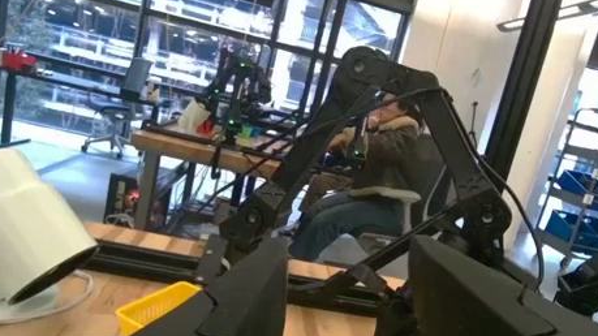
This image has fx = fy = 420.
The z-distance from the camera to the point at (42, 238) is 46 cm.
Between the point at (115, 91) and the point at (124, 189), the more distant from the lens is the point at (115, 91).
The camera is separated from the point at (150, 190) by 202 cm.
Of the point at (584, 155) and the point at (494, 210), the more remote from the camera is the point at (584, 155).
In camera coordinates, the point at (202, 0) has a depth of 393 cm.
